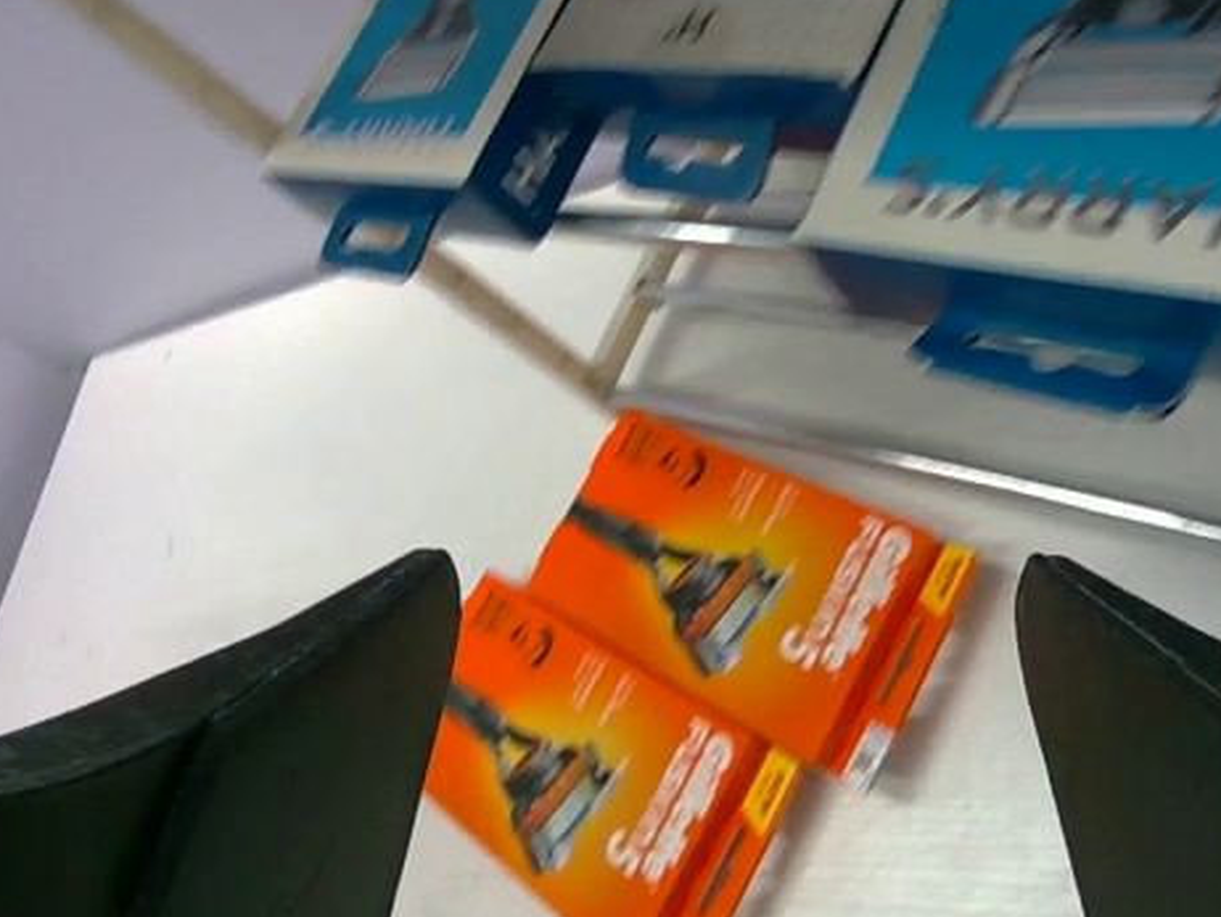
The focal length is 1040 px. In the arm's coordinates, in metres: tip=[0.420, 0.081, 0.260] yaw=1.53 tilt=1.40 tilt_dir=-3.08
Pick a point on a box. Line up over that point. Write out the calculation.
Box: pixel (791, 603)
Going straight down, the gripper lands at: (820, 623)
Gap right in the picture: about -0.107 m
Gap up in the picture: about 0.084 m
Picture right, in the arm's axes = (cos(yaw), sin(yaw)) = (cos(1.53), sin(1.53)) = (0.041, 0.999)
Picture up, in the arm's axes = (-sin(yaw), cos(yaw)) = (-0.999, 0.041)
Move = gap right * picture right + gap up * picture up = -0.107 * (0.041, 0.999) + 0.084 * (-0.999, 0.041) = (-0.088, -0.103) m
New position = tip + move = (0.420, 0.081) + (-0.088, -0.103) = (0.332, -0.022) m
Length of the move = sqrt((-0.088)^2 + (-0.103)^2) = 0.135 m
Lined up already (within 0.02 m)? 0.135 >= 0.02, so no
